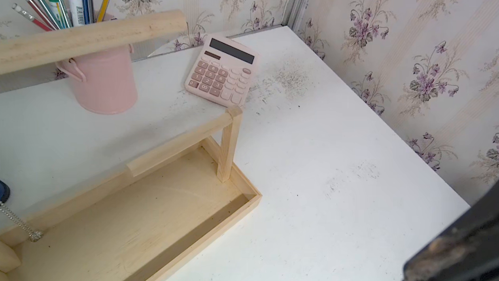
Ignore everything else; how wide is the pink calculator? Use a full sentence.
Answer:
Side to side, the width of the pink calculator is about 121 millimeters.
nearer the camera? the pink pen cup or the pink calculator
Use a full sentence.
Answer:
For the pink pen cup versus the pink calculator, closer to the camera is the pink pen cup.
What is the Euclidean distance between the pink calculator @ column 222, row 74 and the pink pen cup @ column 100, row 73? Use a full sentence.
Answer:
The estimated distance from the pink pen cup @ column 100, row 73 to the pink calculator @ column 222, row 74 is 223 millimeters.
